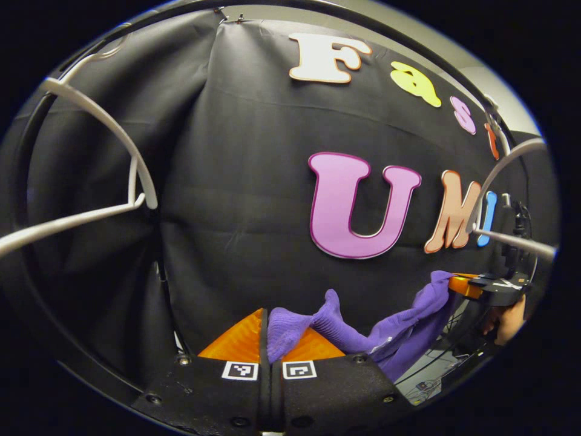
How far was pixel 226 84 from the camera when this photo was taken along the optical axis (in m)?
0.343

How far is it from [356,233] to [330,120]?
0.315 metres

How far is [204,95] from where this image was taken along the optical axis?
32.5 cm

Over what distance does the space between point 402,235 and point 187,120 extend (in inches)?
24.49

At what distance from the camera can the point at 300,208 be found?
16.88 inches

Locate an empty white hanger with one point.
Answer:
(90, 175)

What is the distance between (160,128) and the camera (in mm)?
252

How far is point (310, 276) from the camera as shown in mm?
450

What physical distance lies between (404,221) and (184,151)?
57.0 cm

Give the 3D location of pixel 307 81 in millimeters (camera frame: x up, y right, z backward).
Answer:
(398, 56, -380)

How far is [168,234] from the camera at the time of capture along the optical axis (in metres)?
0.360

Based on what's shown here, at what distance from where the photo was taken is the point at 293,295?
0.446 metres

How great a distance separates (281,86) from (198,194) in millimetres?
361

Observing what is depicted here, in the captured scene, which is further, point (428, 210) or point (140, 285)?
point (428, 210)

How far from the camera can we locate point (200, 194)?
36.7 cm

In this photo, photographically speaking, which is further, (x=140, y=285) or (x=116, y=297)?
(x=140, y=285)

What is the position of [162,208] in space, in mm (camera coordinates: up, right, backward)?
(24, -270, -345)

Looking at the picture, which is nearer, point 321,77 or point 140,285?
point 140,285

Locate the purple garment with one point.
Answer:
(399, 329)
